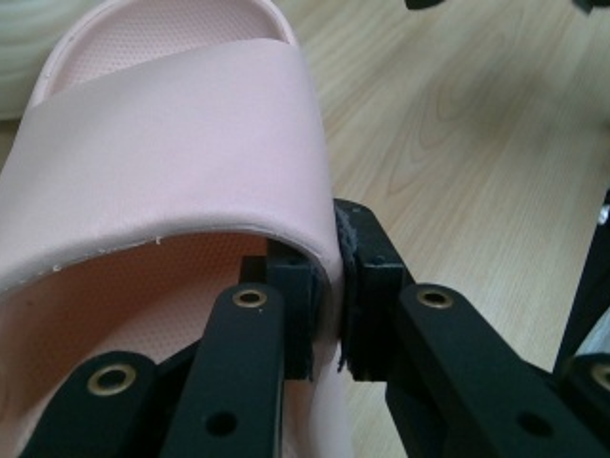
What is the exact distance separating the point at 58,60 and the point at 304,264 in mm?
103

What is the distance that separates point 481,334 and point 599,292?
261 mm

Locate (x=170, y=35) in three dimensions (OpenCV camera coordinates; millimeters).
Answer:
(-47, -67, 140)

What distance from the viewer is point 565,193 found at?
0.970ft

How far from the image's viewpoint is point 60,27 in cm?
14.5

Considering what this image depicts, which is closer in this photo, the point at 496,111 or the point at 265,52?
the point at 265,52

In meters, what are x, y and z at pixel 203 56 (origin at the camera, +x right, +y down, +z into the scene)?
(-0.024, -0.041, 0.097)

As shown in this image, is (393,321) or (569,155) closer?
(393,321)

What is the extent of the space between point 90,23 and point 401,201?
17.7 centimetres

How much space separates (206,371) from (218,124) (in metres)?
0.05

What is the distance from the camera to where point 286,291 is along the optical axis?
0.08 meters

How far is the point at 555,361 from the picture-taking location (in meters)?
0.24

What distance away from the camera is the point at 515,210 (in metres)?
0.27

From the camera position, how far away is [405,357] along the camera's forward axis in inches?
2.92

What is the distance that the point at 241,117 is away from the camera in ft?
0.28

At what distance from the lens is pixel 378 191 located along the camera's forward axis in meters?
0.24

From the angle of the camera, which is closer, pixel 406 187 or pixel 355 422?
pixel 355 422

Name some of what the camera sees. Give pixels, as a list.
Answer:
- slipper [164, 144]
